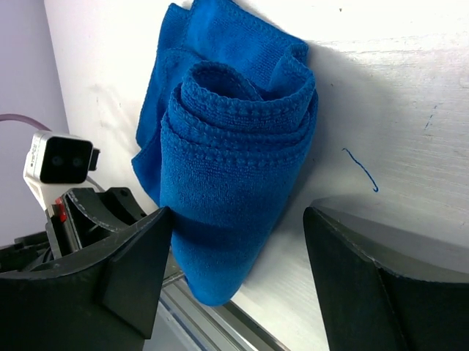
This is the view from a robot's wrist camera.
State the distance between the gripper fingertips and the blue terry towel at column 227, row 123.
My estimate: 65 mm.
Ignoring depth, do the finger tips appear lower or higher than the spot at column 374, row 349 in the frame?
The finger tips are higher in the frame.
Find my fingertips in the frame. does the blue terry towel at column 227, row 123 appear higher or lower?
The blue terry towel at column 227, row 123 is higher in the frame.
